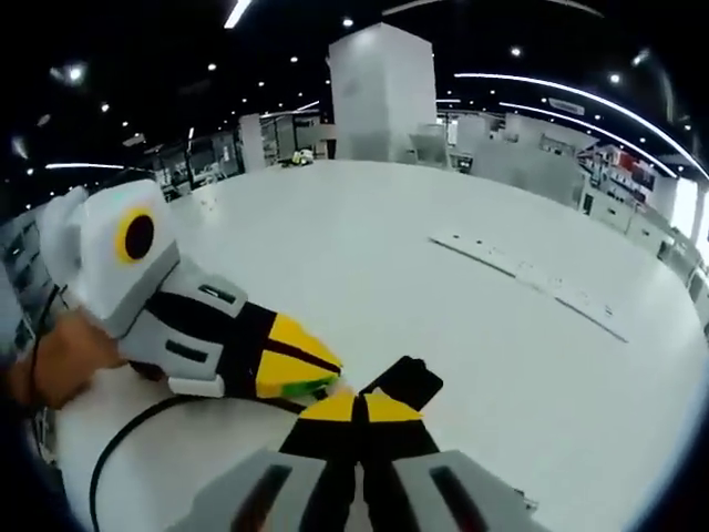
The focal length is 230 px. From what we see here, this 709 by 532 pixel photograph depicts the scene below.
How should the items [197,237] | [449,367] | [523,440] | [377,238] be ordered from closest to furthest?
[523,440], [449,367], [377,238], [197,237]

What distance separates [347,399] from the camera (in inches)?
3.92

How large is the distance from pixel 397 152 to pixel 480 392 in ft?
9.226

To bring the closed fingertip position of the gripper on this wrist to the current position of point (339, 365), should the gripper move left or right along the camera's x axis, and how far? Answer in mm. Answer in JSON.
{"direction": "left", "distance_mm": 22}

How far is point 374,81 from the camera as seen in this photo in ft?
6.356

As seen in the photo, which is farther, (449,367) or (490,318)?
(490,318)

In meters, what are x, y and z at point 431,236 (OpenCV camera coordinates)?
(0.104, -0.063, 0.308)

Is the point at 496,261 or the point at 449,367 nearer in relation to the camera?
the point at 449,367

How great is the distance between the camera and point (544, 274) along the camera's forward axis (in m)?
0.219

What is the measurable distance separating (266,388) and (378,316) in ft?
0.364

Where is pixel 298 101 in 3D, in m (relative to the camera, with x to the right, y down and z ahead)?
(-1.559, -4.848, 4.728)

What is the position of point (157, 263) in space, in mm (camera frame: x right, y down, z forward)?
(-117, -11, 100)

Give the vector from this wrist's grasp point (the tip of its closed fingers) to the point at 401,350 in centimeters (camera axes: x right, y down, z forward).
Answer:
(2.1, -0.6, 3.3)

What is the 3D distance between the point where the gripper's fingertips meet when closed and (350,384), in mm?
24

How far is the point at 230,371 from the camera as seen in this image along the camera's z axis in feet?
0.339

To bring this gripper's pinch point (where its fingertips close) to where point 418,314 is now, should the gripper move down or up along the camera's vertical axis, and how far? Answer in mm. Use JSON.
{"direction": "up", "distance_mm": 28}

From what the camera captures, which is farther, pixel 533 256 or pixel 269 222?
pixel 269 222

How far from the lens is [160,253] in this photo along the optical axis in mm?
101

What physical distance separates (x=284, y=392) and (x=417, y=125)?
10.403 ft

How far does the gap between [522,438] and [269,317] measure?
17.6cm

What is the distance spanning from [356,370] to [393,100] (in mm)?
2873

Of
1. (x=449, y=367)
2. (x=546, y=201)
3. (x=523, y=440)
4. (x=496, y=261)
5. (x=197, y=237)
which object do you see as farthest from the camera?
(x=546, y=201)

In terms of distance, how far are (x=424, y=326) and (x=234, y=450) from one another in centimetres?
16.5

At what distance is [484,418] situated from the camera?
0.109 meters

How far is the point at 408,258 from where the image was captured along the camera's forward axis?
26.5 centimetres

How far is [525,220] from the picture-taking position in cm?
37.2

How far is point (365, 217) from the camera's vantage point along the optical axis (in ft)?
1.258
